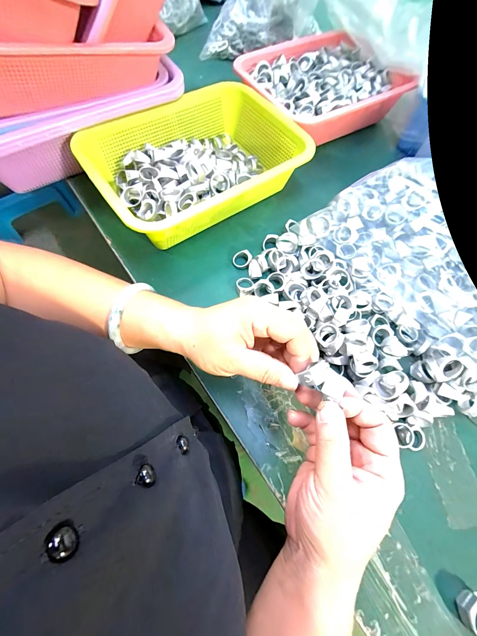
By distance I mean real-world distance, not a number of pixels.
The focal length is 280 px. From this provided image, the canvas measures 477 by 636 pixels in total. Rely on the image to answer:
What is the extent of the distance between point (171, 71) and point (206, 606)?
1.797ft

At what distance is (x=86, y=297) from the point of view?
0.246m

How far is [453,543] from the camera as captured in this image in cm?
25.0

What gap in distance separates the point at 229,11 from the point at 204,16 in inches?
6.49

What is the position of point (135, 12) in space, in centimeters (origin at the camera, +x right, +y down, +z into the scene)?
(-12.2, -36.0, 32.2)

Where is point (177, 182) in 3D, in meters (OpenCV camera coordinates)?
(-0.077, -0.169, 0.345)

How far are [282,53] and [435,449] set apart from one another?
2.052 feet

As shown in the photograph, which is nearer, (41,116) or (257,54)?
(41,116)

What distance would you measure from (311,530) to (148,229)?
0.937 feet

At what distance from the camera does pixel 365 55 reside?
48.1 cm

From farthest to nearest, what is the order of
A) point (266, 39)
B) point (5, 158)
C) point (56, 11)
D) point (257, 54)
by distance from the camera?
point (266, 39), point (257, 54), point (5, 158), point (56, 11)

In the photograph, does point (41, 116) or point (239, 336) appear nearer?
point (239, 336)

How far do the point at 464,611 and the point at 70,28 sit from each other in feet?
2.166

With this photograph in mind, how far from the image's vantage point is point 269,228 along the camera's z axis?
39.6 centimetres

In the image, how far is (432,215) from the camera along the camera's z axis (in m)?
0.336

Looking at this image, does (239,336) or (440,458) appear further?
(440,458)

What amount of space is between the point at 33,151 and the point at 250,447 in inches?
16.60

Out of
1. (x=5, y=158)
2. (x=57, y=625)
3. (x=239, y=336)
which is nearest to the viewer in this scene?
(x=57, y=625)

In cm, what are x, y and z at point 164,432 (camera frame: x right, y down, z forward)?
(-4.8, 7.4, 17.8)

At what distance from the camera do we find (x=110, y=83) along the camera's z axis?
34.6cm

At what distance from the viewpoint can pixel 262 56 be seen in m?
0.466

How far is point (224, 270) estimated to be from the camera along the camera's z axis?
0.366 meters

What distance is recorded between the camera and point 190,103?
407mm
